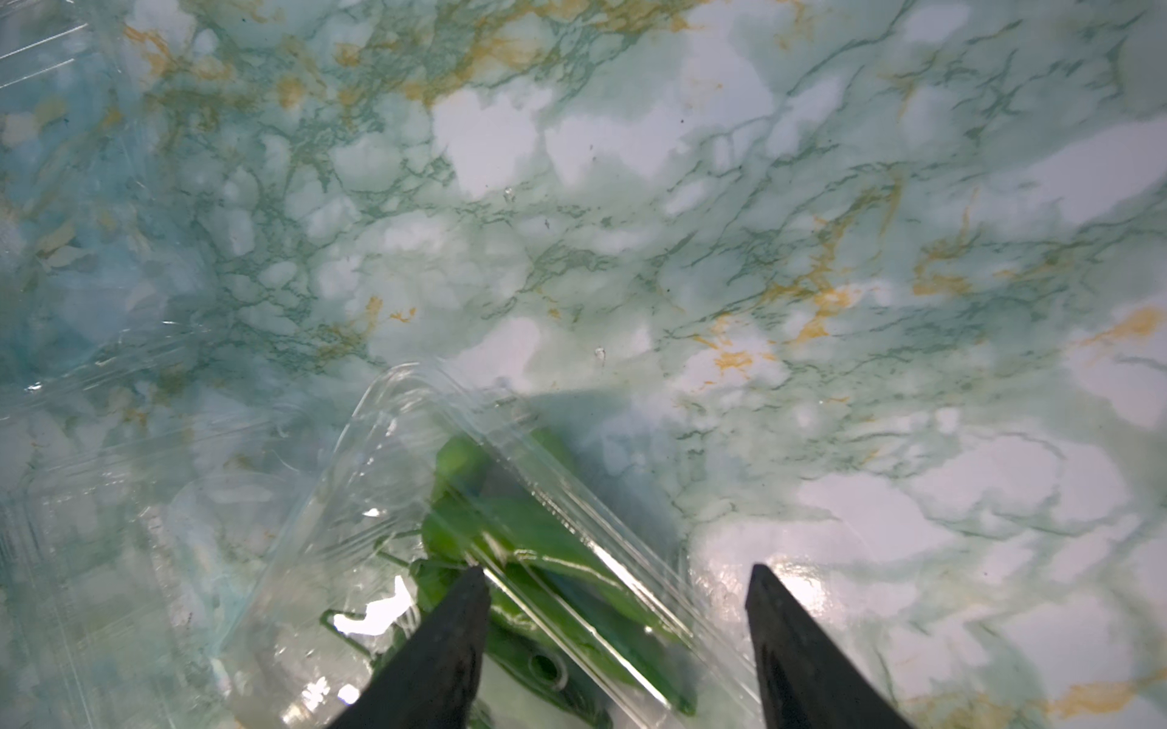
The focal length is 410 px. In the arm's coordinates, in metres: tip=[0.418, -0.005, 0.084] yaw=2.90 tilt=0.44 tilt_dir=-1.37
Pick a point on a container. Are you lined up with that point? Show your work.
Container: at (646, 654)
Spot straight below the gripper: (639, 480)
Error right in the picture ≈ 0.005 m
Error up in the picture ≈ -0.065 m
Picture right, in the arm's axes = (cos(yaw), sin(yaw)) = (cos(2.90), sin(2.90)) = (-0.971, 0.239)
Picture up, in the arm's axes = (-sin(yaw), cos(yaw)) = (-0.239, -0.971)
Move = error right × picture right + error up × picture up = 0.005 × (-0.971, 0.239) + (-0.065) × (-0.239, -0.971) = (0.011, 0.064) m
Goal = tip + move = (0.418, -0.005) + (0.011, 0.064) = (0.429, 0.059) m
Length of the move = √(0.011² + 0.064²) = 0.065 m
Lined up (within 0.02 m)? 0.065 ≥ 0.02, so no
